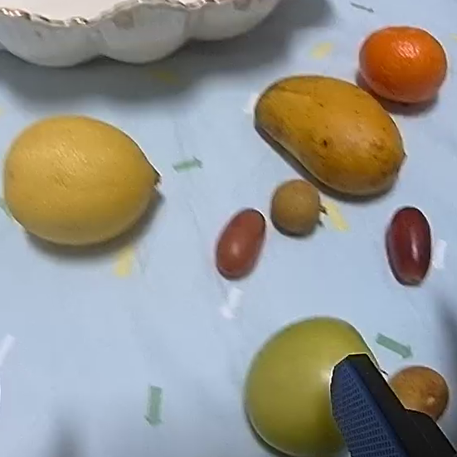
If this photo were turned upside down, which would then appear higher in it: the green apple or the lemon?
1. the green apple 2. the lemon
1
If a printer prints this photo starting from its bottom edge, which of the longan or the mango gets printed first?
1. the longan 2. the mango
1
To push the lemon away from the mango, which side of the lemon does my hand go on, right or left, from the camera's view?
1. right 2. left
1
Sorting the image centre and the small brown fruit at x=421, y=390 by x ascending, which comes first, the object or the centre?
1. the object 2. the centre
2
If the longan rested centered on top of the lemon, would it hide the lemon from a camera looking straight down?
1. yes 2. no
2
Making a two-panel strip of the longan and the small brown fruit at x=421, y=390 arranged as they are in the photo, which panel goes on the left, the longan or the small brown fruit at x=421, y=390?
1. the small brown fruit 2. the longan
2
